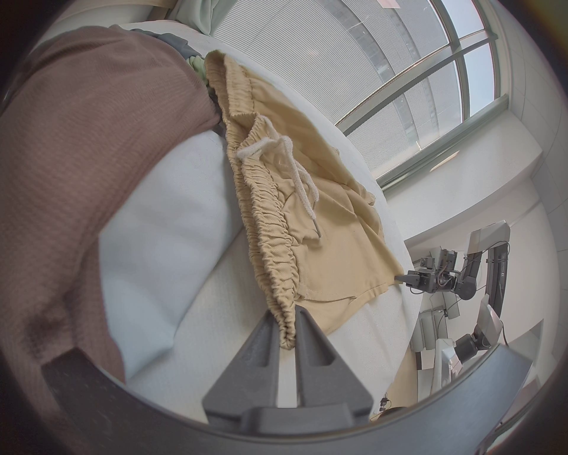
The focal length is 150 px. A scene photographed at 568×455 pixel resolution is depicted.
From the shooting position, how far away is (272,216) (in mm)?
100

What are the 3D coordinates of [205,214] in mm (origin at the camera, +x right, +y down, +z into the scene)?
(-51, -9, 93)

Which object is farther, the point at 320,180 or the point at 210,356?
the point at 320,180

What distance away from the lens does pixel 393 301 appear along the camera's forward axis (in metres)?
0.304

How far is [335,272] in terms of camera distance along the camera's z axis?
17.1 cm

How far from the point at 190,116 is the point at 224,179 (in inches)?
2.27

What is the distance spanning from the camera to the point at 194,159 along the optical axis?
9.0 centimetres

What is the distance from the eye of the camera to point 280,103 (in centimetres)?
15.1

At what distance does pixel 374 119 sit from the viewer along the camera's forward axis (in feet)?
3.653

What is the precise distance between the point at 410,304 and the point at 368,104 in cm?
152.2

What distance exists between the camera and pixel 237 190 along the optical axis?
0.108 metres

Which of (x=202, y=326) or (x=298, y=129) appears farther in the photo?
(x=298, y=129)

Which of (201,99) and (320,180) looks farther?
(320,180)

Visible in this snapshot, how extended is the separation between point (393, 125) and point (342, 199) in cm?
170.2

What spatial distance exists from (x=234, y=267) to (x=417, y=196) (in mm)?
2271

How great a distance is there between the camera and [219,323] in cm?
8.2

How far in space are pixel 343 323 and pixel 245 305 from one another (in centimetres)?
12.6

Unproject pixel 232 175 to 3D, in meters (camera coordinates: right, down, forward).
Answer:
(-0.043, -0.043, 0.119)

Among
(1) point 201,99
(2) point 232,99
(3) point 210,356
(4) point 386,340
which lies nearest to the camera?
(3) point 210,356

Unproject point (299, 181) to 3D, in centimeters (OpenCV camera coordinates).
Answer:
(1.4, -4.1, 13.4)

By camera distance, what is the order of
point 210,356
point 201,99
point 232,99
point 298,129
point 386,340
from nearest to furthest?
point 210,356 < point 201,99 < point 232,99 < point 298,129 < point 386,340

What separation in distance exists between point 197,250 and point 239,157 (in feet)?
0.254

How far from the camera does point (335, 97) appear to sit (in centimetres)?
101.7
